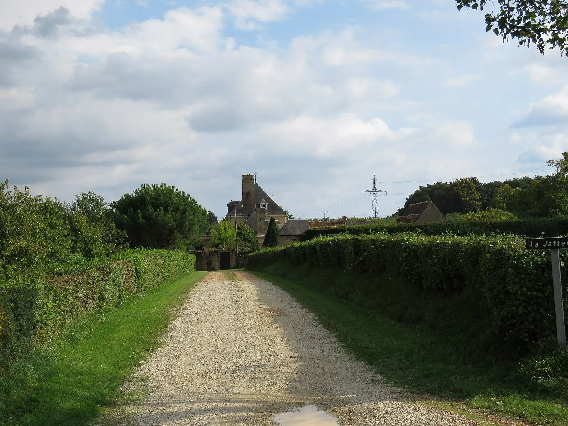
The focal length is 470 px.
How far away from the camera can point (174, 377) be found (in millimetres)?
7613

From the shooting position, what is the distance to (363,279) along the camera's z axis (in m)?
16.5

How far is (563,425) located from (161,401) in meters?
4.84

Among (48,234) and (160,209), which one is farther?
(160,209)

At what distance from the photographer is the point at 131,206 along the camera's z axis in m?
49.4

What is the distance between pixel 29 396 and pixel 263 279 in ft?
73.8

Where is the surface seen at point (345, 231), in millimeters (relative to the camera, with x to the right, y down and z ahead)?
(3569, 1099, 27188)

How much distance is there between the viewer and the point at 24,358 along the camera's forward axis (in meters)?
7.24

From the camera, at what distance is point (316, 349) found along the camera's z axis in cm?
933

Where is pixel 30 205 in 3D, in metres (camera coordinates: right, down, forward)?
(-10.83, -0.33, 20.06)

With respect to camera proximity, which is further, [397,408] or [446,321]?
[446,321]

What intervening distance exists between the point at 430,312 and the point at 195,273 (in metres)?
36.3

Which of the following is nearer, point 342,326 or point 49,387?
point 49,387

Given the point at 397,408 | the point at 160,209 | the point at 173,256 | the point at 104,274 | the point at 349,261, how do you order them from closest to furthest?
the point at 397,408 → the point at 104,274 → the point at 349,261 → the point at 173,256 → the point at 160,209

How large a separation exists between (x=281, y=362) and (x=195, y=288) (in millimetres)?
16247

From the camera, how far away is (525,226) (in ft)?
129

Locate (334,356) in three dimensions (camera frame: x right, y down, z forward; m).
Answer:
(0.93, 2.67, 8.74)

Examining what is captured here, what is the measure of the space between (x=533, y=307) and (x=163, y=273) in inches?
971

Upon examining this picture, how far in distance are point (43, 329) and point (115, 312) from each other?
634 centimetres

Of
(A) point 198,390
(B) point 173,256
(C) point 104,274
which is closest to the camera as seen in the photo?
(A) point 198,390

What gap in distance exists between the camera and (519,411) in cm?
552

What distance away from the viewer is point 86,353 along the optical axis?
9062 millimetres

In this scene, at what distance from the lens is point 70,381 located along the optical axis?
7.04 meters
